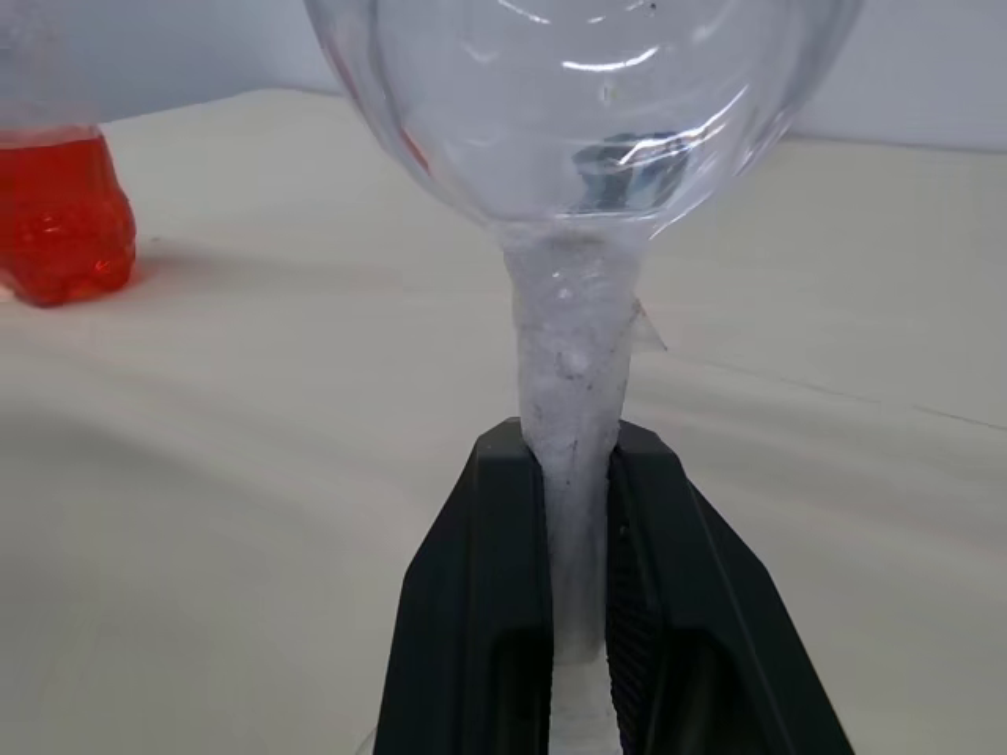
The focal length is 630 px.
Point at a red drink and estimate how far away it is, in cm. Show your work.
Location: (62, 236)
Opposite edges: (67, 126), (67, 302)
Apparent size = 302 − 126 = 176 px
Real size ≈ 8.5 cm
Depth = focal length × real size ÷ apparent size = 630 × 8.5 ÷ 176 = 30.4 cm
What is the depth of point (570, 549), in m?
0.08
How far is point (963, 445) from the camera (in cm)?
20.8
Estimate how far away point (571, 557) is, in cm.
7.7
